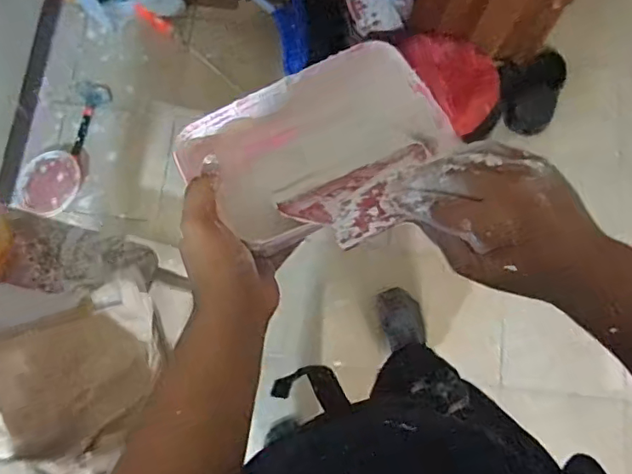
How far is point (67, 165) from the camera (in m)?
1.402
